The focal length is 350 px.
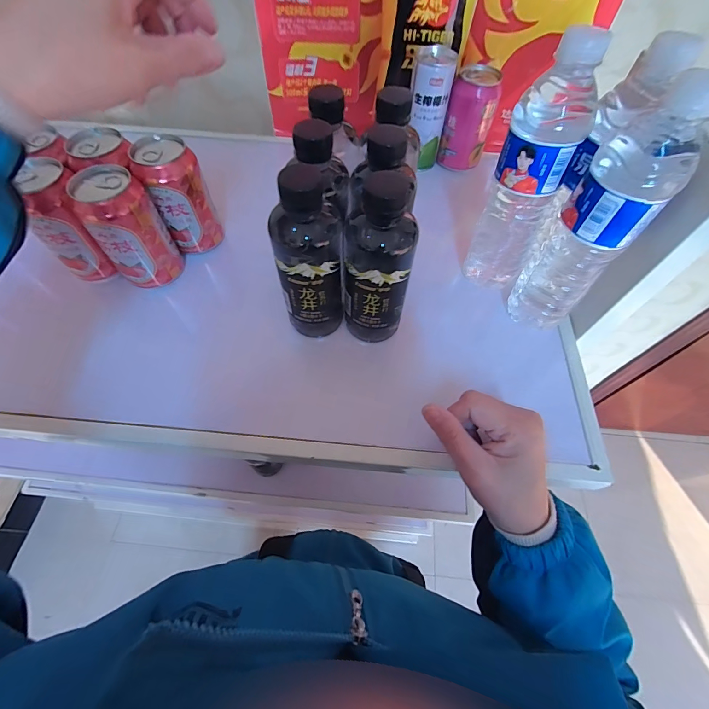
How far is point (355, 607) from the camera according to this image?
0.221 meters

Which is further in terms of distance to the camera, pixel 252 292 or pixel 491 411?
pixel 252 292

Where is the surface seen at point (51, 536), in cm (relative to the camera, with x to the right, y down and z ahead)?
(-115.7, 69.4, 135.0)

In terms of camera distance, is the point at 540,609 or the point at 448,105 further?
the point at 448,105

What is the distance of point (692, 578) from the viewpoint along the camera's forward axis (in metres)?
1.265

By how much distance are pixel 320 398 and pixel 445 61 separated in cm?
51.2

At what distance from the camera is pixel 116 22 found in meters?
0.182

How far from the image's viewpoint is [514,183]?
1.013 ft

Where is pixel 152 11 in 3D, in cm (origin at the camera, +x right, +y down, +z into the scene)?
(-12.6, -21.5, 22.1)

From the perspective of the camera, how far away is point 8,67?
161 millimetres

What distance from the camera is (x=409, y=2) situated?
44.4 centimetres

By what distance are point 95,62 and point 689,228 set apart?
15.33 inches

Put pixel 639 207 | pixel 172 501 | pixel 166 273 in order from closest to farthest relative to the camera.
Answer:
1. pixel 639 207
2. pixel 166 273
3. pixel 172 501

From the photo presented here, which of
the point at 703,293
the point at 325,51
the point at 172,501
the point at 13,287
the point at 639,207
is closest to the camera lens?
the point at 639,207

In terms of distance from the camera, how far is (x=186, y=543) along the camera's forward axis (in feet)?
3.943

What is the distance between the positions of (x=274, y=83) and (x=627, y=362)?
118.3 centimetres

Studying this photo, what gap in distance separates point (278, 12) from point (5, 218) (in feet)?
1.560

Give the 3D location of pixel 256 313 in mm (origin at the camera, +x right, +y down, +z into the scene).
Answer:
(-152, -63, 548)

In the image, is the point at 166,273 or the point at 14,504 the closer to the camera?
the point at 166,273

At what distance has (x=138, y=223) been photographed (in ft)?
1.110

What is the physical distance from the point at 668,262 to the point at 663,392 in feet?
4.684

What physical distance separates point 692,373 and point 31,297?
176.8 centimetres

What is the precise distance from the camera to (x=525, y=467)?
0.243 m
